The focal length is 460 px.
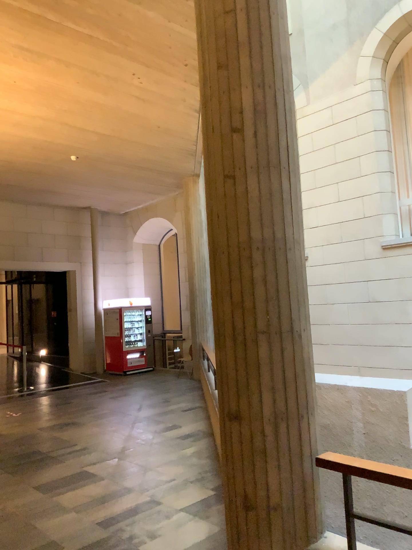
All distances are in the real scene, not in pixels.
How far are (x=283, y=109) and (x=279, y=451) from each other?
5.84 ft

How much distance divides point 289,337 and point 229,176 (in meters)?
0.90

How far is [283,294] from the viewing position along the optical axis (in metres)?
2.35

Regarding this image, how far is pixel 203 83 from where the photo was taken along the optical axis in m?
2.53

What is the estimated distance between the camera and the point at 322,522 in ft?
7.85

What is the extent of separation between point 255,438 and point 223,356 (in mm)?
436

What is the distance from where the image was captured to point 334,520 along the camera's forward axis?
2359 mm

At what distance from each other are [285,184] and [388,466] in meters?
1.43

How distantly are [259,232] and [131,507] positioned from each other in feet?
9.36

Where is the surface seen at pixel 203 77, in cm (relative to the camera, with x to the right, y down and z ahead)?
(-1, -106, 253)

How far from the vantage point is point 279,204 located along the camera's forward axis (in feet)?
7.86

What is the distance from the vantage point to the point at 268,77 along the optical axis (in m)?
2.45

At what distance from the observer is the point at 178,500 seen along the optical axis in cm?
395

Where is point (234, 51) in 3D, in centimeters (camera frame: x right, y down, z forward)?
(16, -117, 246)

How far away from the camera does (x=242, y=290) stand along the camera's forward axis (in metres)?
2.36

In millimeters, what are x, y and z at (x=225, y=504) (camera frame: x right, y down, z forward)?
(106, 1229, 2383)

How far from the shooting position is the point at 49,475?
468 centimetres

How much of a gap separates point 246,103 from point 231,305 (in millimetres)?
1067
